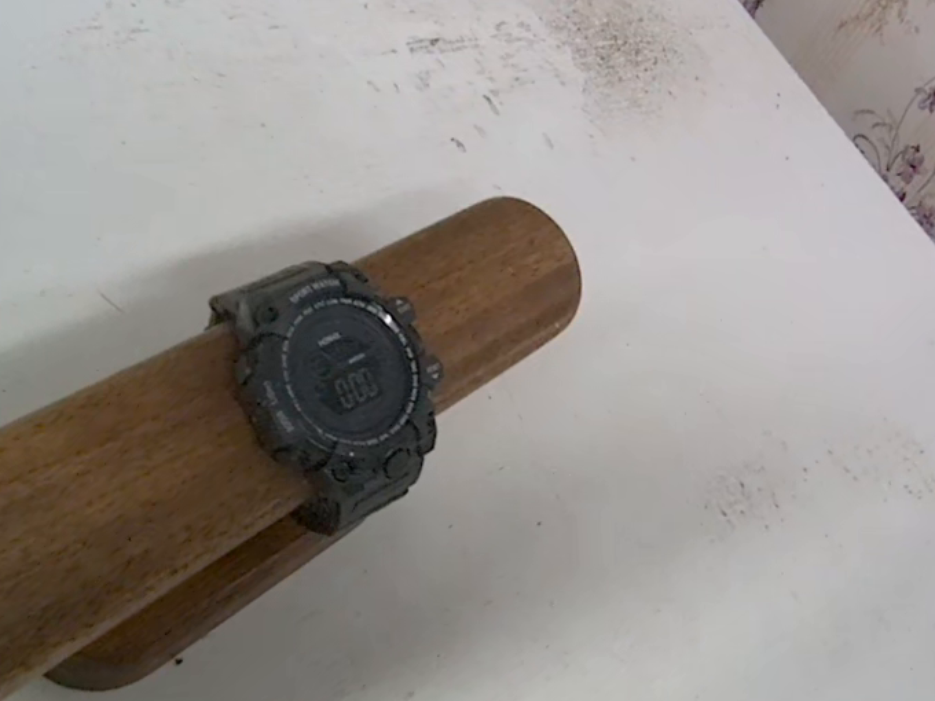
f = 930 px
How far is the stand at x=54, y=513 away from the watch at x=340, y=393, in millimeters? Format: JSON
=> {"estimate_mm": 71}
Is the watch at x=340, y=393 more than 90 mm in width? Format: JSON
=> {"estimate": false}
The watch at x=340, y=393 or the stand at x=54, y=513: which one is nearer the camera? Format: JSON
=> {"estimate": "stand"}
